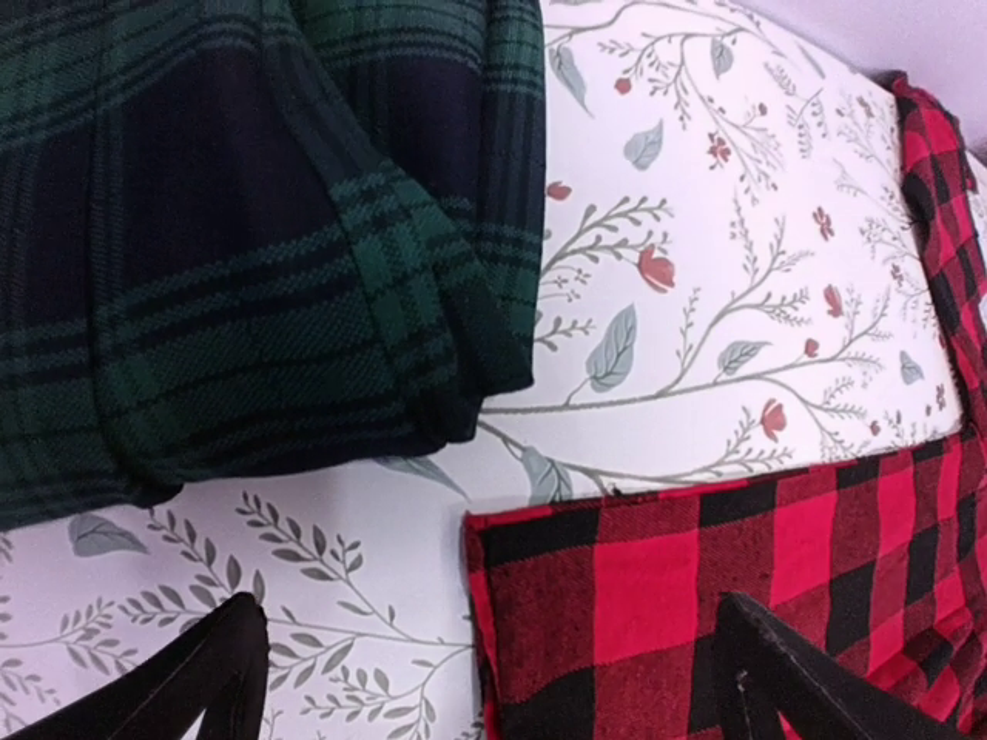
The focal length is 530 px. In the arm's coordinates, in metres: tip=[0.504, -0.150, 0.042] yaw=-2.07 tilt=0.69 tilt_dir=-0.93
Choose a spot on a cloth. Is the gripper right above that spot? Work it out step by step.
Cloth: at (272, 204)
Where the gripper would land: (440, 582)
Gap right in the picture: about -0.042 m
Gap up in the picture: about 0.074 m
Picture right, in the arm's axes = (cos(yaw), sin(yaw)) = (cos(-2.07), sin(-2.07)) = (-0.479, -0.878)
Picture up, in the arm's axes = (-sin(yaw), cos(yaw)) = (0.878, -0.479)
Move = gap right * picture right + gap up * picture up = -0.042 * (-0.479, -0.878) + 0.074 * (0.878, -0.479) = (0.085, 0.001) m
Goal = tip + move = (0.504, -0.150) + (0.085, 0.001) = (0.589, -0.149) m
Distance to move = sqrt(0.085^2 + 0.001^2) = 0.085 m
Lined up (within 0.02 m)? 0.085 >= 0.02, so no
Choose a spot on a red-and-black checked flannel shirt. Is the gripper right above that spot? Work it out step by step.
Red-and-black checked flannel shirt: at (597, 592)
Where the gripper would land: (440, 582)
Gap right in the picture: about 0.047 m
Gap up in the picture: about -0.007 m
Picture right, in the arm's axes = (cos(yaw), sin(yaw)) = (cos(-2.07), sin(-2.07)) = (-0.479, -0.878)
Picture up, in the arm's axes = (-sin(yaw), cos(yaw)) = (0.878, -0.479)
Move = gap right * picture right + gap up * picture up = 0.047 * (-0.479, -0.878) + (-0.007) * (0.878, -0.479) = (-0.029, -0.038) m
Goal = tip + move = (0.504, -0.150) + (-0.029, -0.038) = (0.475, -0.188) m
Distance to move = sqrt((-0.029)^2 + (-0.038)^2) = 0.048 m
Lined up (within 0.02 m)? 0.048 >= 0.02, so no
